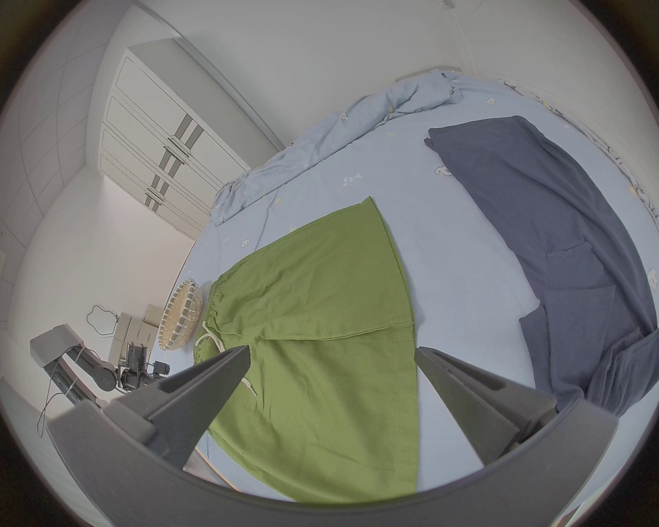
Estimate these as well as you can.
- what is distance of the point at <191, 281> to the camera
(A) 35.2 cm (B) 51.7 cm
- B
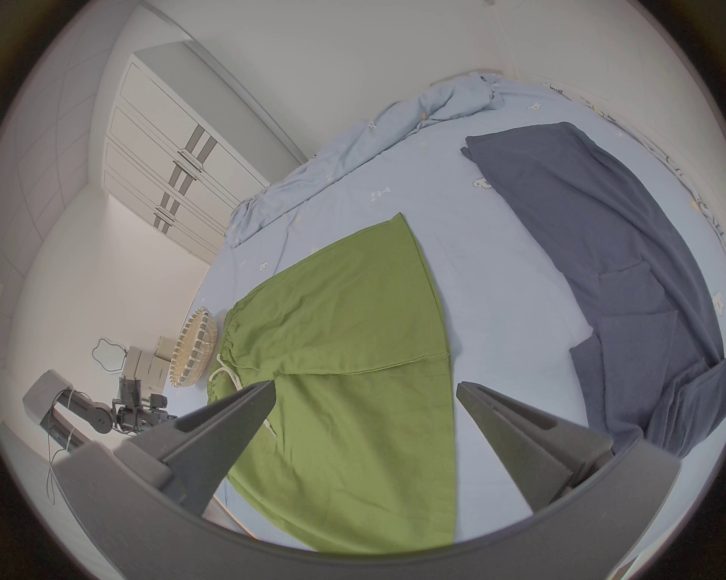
- what is distance of the point at <384, 355> to the camera
(A) 81.2 cm (B) 20.8 cm (C) 41.1 cm (D) 160.4 cm
- B
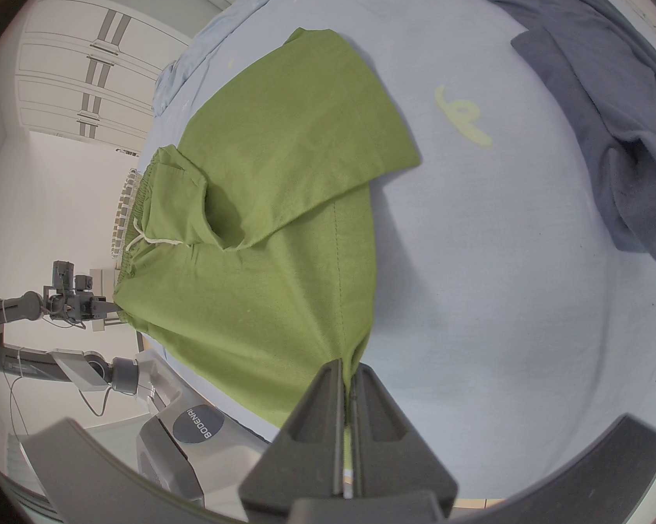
- what is distance of the point at <254, 348> to the camera
(A) 13.8 cm (B) 7.0 cm
- A
